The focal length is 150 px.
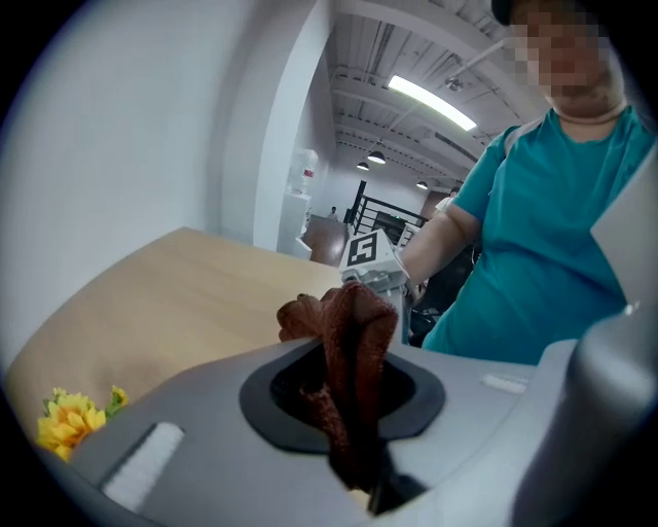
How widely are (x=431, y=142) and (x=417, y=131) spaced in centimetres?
40.7

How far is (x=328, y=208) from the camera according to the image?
4.95m

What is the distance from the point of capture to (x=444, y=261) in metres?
0.30

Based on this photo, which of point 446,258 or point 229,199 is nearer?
point 446,258

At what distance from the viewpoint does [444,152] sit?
279.1 centimetres

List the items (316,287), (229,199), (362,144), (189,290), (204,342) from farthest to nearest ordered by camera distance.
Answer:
(362,144) > (229,199) > (316,287) > (189,290) > (204,342)

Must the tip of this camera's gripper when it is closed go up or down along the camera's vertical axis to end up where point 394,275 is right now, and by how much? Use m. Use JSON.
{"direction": "up", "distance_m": 0.035}

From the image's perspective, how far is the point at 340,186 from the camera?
4.68 m

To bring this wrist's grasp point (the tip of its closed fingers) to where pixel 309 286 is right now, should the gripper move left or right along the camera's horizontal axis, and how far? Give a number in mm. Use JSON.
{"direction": "left", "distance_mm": 81}

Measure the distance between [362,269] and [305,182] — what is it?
155.6 centimetres

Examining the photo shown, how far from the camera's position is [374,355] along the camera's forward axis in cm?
7.2

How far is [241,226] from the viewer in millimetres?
867

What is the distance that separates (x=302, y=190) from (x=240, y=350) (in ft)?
5.21

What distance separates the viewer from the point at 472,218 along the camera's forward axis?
0.900 ft

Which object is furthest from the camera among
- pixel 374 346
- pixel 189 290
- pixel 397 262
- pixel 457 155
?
pixel 457 155

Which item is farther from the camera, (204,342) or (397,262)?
(204,342)

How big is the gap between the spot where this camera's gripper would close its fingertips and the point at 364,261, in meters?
0.12

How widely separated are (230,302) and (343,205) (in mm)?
4951

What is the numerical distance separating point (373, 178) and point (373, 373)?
17.540 feet

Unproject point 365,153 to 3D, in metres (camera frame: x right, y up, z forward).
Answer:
(1.067, 3.349, 4.221)

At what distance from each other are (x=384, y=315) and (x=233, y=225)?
1.04 metres

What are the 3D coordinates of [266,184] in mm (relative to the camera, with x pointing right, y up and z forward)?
(-396, 471, 860)

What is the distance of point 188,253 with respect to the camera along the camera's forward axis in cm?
44.4

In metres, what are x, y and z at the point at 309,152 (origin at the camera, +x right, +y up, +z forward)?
(-0.209, 1.068, 1.341)

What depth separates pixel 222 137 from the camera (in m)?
0.59

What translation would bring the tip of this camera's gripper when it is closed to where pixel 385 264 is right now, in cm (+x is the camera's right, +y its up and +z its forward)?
(6.3, 5.0, 8.9)
